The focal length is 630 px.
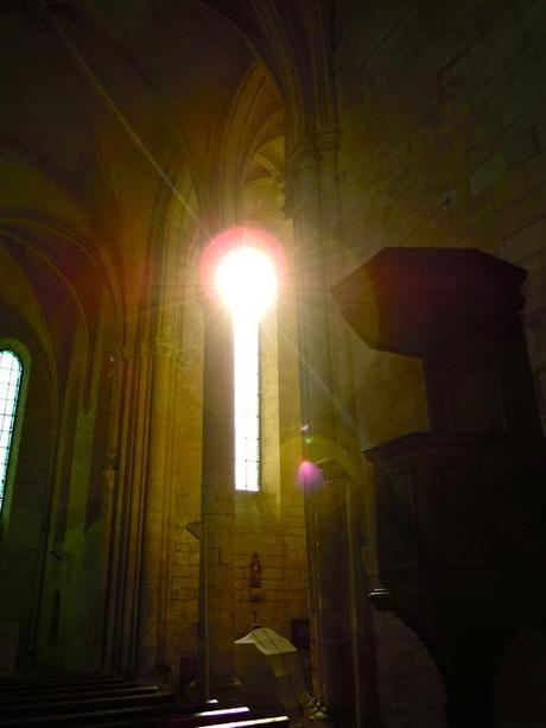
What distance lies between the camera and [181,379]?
11945 mm

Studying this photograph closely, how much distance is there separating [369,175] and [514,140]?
1.66 meters

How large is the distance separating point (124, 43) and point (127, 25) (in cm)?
30

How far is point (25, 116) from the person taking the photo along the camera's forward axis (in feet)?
35.8

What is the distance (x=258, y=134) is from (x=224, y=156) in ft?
2.79

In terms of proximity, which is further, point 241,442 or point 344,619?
point 241,442

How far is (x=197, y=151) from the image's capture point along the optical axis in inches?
379

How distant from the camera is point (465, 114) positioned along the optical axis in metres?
4.13

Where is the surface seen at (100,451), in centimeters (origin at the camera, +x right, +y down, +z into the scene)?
(-359, 182, 1302)

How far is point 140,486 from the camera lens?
10.5 metres

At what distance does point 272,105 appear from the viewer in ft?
31.6

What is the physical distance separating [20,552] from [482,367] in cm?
1479

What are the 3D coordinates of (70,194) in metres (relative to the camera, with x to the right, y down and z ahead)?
(-3.85, -3.23, 11.93)

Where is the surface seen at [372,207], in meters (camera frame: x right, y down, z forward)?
(0.81, -1.28, 5.11)

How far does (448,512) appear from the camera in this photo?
9.12ft

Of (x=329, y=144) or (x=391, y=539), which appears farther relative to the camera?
(x=329, y=144)

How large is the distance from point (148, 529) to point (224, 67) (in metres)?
7.26

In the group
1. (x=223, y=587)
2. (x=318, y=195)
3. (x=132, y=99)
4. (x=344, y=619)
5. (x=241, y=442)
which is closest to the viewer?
(x=344, y=619)

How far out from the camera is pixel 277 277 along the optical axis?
43.6 feet

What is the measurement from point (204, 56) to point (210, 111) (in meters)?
0.76

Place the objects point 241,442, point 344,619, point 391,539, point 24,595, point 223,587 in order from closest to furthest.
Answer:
point 391,539 → point 344,619 → point 223,587 → point 241,442 → point 24,595

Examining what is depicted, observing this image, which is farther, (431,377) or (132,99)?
(132,99)

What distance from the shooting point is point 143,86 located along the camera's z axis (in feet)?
32.4
